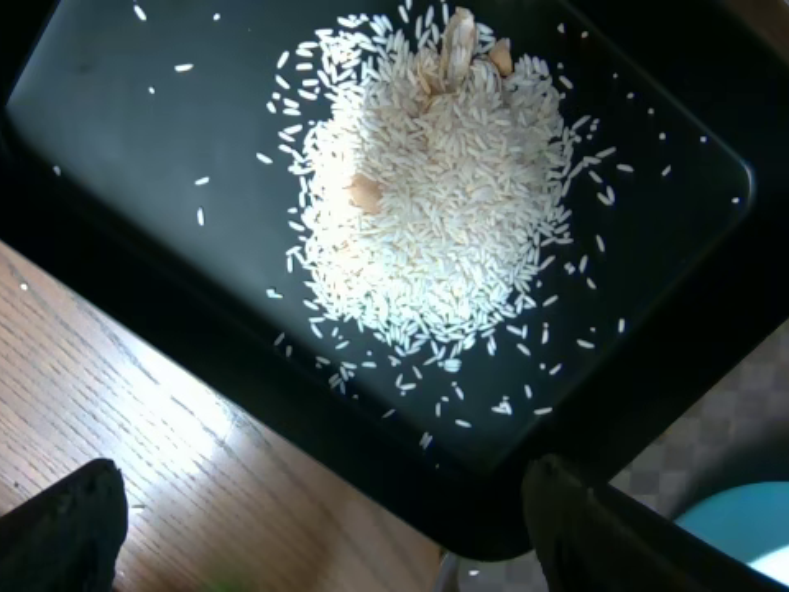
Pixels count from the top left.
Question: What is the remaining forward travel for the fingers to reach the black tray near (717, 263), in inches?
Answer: 4.5

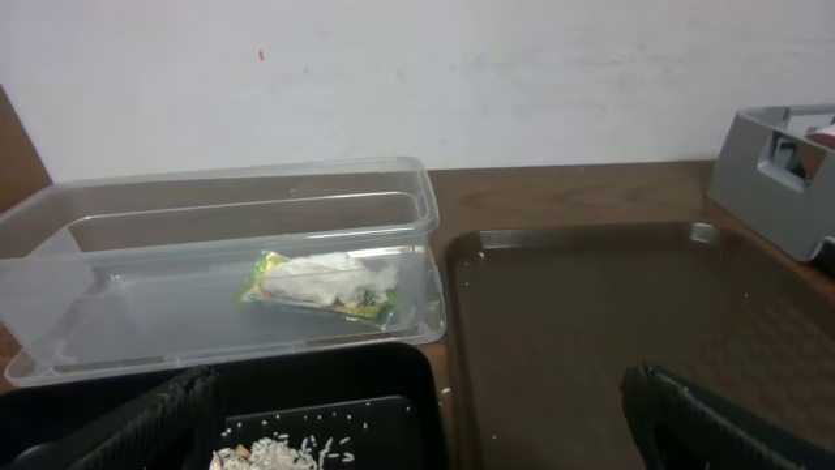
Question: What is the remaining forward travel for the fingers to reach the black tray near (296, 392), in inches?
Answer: 5.2

